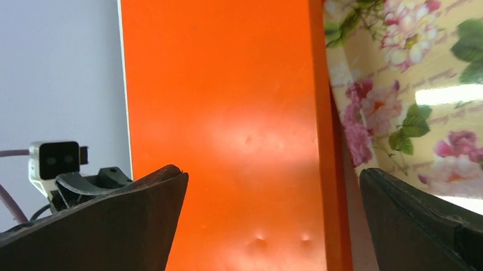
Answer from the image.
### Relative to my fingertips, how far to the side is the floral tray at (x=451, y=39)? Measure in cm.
Right: 10.1 cm

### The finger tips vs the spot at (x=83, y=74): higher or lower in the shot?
Lower

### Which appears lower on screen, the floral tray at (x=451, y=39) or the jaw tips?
The jaw tips

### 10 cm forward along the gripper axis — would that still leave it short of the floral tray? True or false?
False

